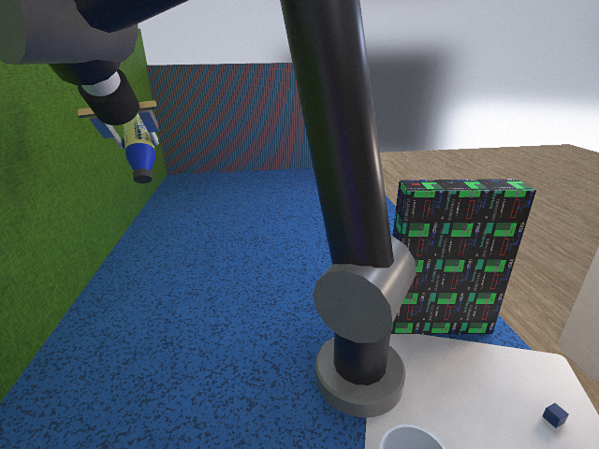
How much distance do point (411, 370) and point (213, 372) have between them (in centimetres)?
33.4

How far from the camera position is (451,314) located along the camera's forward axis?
63.6 centimetres

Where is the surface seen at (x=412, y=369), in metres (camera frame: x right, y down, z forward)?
(0.191, 0.245, 0.587)

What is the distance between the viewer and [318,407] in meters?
0.53

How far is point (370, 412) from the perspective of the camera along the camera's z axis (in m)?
0.50

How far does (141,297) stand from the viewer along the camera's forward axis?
0.77 meters

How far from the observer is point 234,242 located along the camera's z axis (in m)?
0.99

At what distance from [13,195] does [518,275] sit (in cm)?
252.0

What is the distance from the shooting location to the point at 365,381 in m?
0.52

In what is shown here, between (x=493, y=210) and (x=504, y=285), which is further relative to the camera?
(x=504, y=285)

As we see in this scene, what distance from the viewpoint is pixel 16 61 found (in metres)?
0.34

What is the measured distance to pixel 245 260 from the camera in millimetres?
907

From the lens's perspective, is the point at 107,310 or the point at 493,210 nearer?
the point at 493,210

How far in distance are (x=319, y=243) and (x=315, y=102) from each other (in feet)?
2.09

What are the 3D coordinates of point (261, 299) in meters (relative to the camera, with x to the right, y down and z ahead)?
(-0.083, 0.166, 0.760)

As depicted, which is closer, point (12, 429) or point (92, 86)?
point (92, 86)

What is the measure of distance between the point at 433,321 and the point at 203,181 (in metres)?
1.13
